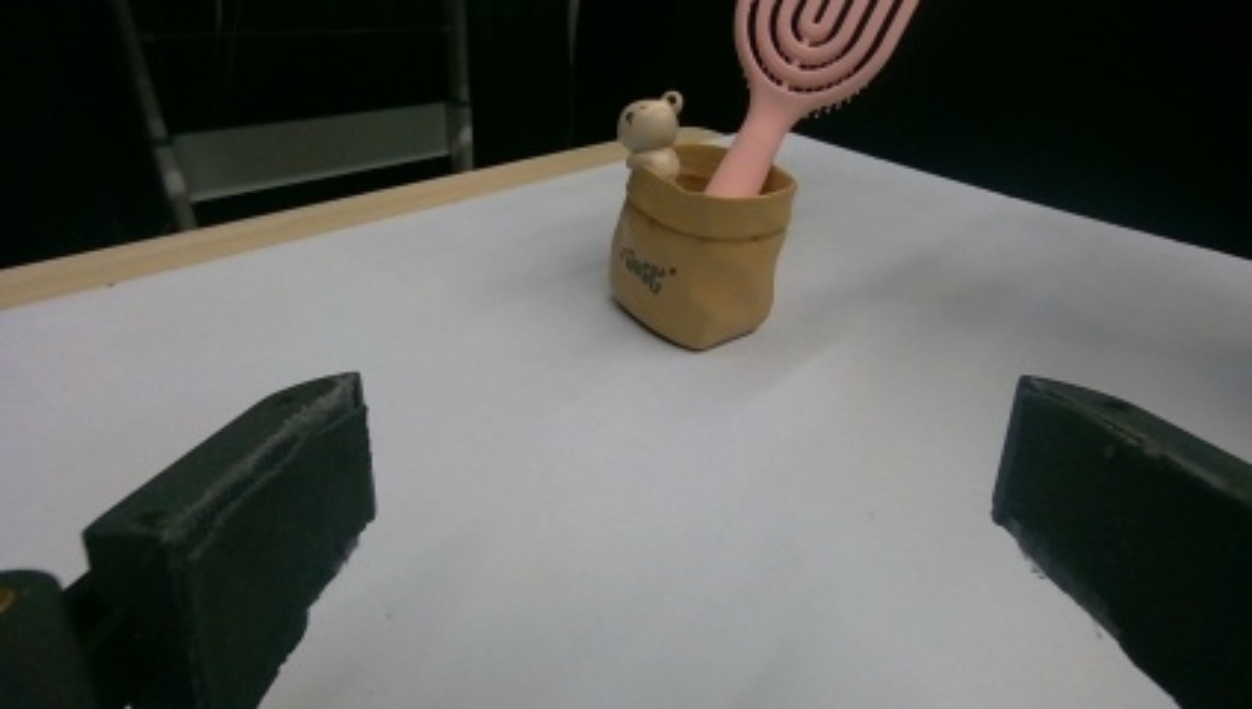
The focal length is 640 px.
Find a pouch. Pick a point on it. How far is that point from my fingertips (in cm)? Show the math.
Where the fingertips would meet: at (680, 396), depth ≈ 11.4 cm
Pouch: at (698, 243), depth ≈ 27.7 cm
Forward = object depth − fingertip depth = 27.7 − 11.4 = 16.3 cm
Right of the fingertips ≈ 2.2 cm
Down from the fingertips ≈ -5.5 cm
Total distance = √(forward² + right² + down²) = √(16.3² + 2.2² + (-5.5)²) = 17.3 cm
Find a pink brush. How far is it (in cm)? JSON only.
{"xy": [816, 45], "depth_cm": 27.8}
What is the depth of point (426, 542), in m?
0.20
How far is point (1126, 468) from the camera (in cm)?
6.4
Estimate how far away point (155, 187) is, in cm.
136.4
